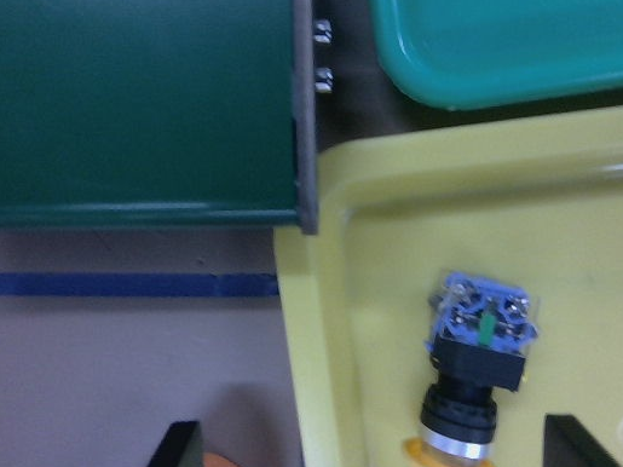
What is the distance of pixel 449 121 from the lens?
22.3 centimetres

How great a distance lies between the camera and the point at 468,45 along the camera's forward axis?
0.22 m

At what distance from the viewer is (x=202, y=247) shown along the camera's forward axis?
23.3 cm

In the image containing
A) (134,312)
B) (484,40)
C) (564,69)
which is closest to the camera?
(564,69)

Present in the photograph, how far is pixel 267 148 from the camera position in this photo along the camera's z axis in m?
0.17

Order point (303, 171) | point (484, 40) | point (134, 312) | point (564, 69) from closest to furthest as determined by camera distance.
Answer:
point (303, 171) < point (564, 69) < point (484, 40) < point (134, 312)

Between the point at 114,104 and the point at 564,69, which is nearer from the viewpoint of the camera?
the point at 114,104

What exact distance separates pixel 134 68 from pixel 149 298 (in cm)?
10.7

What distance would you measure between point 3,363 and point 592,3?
28.7 centimetres

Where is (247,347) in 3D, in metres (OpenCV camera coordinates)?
(-0.027, 0.049, 0.242)

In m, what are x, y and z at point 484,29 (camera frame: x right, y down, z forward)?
(0.068, -0.081, 0.220)

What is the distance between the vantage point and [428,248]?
0.23 meters

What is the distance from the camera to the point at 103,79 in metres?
0.17

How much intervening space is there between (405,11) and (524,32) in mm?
52

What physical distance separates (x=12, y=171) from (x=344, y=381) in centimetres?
13.8

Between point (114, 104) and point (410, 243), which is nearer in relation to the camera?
point (114, 104)

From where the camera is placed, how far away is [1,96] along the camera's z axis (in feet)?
0.56

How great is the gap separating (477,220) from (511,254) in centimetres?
2.0

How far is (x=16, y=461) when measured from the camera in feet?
0.84

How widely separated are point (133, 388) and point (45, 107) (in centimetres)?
13.0

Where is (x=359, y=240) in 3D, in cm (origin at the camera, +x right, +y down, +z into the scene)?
(2.0, 0.3, 22.7)

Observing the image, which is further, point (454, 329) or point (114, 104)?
point (454, 329)

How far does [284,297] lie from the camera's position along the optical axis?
0.20 m
